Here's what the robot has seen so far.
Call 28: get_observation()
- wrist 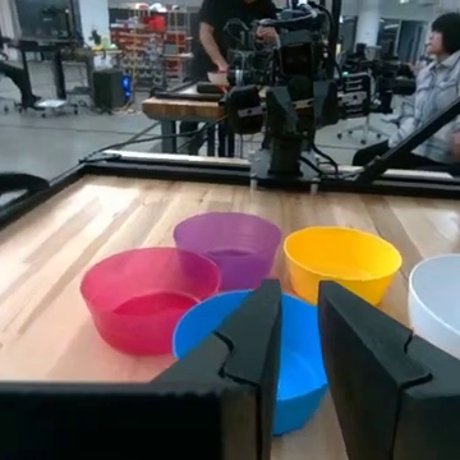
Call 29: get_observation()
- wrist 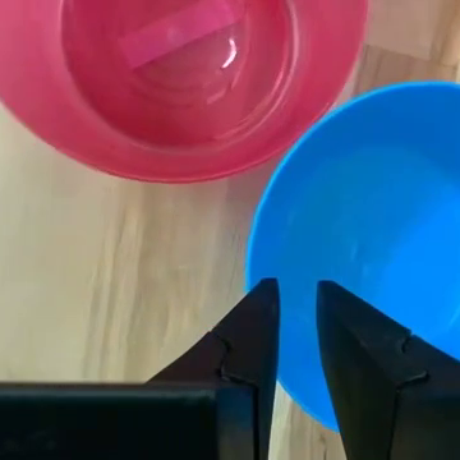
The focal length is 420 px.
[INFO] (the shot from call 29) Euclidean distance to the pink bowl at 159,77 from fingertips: 113 millimetres
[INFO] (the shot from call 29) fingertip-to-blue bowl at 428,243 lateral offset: 62 millimetres to the right
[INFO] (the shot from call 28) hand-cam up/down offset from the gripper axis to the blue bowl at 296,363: 161 millimetres down
